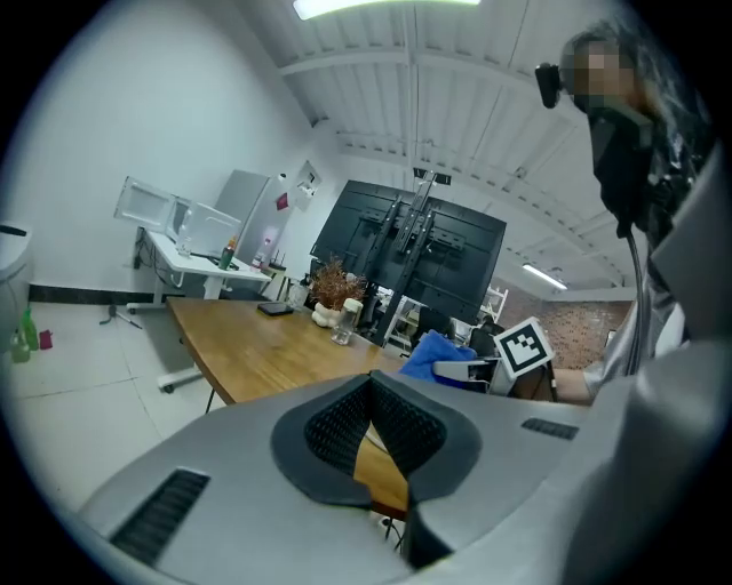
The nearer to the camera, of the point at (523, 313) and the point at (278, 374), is the point at (278, 374).
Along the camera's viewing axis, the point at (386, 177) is 2.729 m out.
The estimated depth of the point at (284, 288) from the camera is 2.240 m.
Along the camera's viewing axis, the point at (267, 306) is 0.586 m out.
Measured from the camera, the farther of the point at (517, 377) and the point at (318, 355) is the point at (318, 355).
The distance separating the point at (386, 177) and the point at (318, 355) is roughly 3.176 m.
